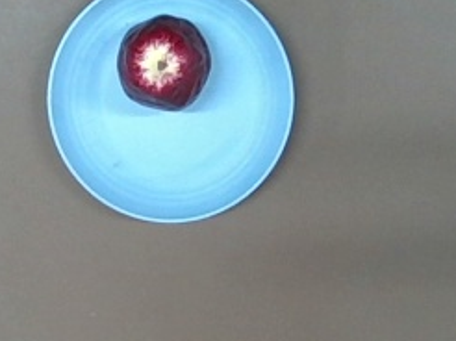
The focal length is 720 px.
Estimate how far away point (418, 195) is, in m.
0.615
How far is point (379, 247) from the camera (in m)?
0.626
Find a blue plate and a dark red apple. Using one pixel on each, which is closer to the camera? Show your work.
Blue plate: pixel (151, 164), depth ~ 61.1 cm
Dark red apple: pixel (164, 62), depth ~ 51.4 cm
Compare the depths: 51.4 < 61.1
Answer: dark red apple
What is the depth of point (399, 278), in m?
0.632
